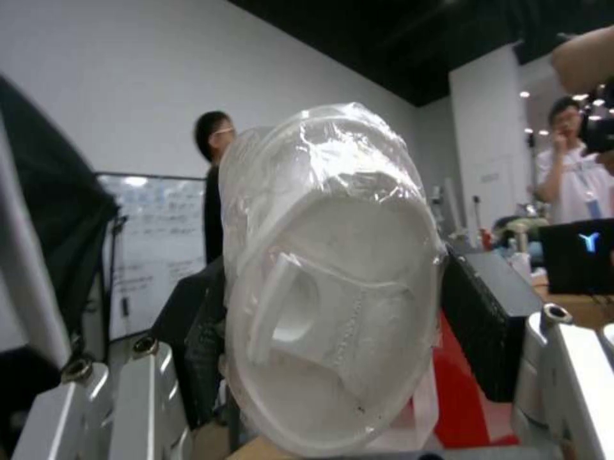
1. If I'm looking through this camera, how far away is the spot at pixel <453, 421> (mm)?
About 351mm.
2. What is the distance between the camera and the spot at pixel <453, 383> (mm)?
Around 348mm.
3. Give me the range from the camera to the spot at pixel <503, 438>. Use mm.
The camera is 329mm from the spot at pixel <503, 438>.
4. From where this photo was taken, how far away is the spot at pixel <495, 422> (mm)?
It's roughly 330mm from the lens.
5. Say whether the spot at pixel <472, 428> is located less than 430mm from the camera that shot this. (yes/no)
yes
